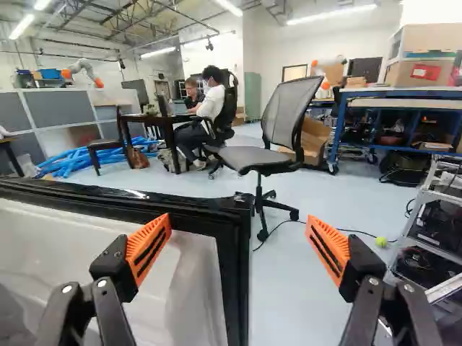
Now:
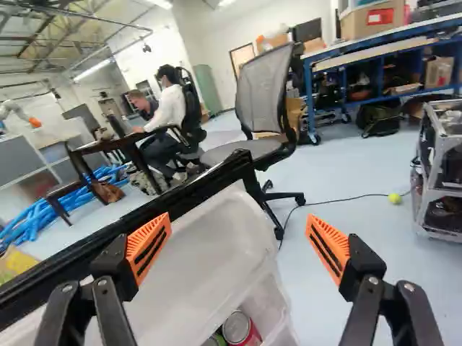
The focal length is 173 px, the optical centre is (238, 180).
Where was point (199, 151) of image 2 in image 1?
[222, 146]
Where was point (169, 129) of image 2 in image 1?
[203, 120]
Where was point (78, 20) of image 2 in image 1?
[159, 7]
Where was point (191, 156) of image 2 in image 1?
[214, 149]
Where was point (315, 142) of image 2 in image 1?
[332, 171]
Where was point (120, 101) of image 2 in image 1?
[172, 85]
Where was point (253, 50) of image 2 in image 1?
[305, 72]
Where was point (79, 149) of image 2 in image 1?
[127, 116]
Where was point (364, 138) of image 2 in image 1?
[381, 182]
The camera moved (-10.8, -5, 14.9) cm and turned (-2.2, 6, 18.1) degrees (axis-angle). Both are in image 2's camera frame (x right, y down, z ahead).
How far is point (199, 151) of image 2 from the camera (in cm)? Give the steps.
Match in image 1: (222, 146)
Lens distortion: small
With the camera's turn undone = (222, 146) rotated by (2.2, -6, -18.1) degrees = (192, 148)
Shift in x = 192 - 199 = -7 px, too small to triangulate
Estimated depth ≈ 214.9 cm
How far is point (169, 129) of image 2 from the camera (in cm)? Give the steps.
Match in image 1: (203, 120)
Lens distortion: small
With the camera's turn undone = (203, 120) rotated by (2.2, -6, -18.1) degrees = (164, 128)
Shift in x = 164 - 169 = -5 px, too small to triangulate
Estimated depth ≈ 180.5 cm
